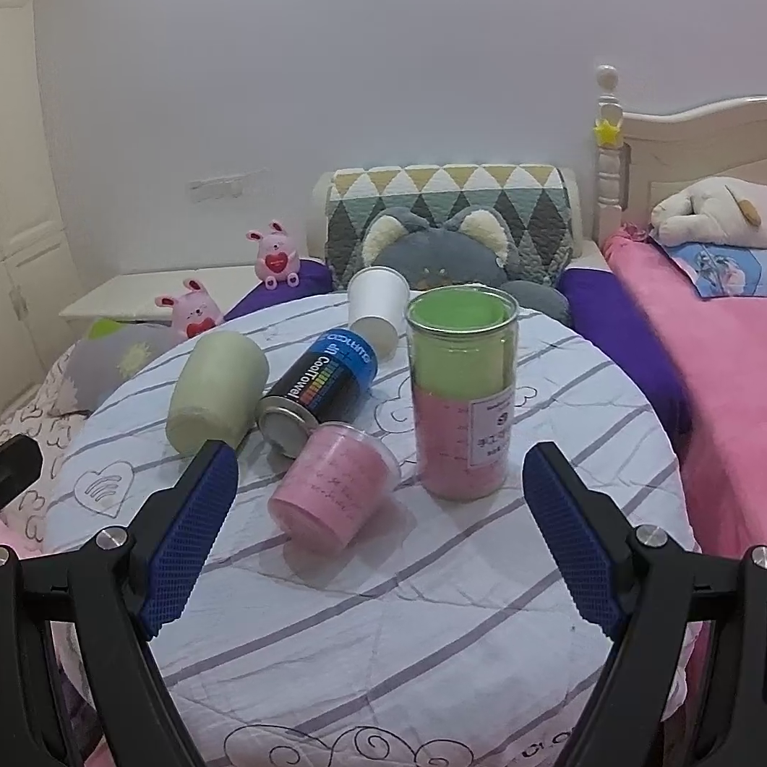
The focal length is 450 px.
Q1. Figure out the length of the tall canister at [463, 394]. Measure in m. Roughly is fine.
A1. Roughly 0.14 m at its longest.

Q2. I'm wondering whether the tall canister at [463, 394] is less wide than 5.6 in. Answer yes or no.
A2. Yes

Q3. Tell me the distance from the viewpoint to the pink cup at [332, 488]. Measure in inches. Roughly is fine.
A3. 10 in.

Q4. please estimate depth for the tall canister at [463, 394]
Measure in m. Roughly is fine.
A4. It's roughly 0.25 m from the lens.

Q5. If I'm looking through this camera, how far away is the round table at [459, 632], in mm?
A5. 196 mm.

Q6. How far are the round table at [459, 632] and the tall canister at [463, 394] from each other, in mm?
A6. Close to 136 mm.

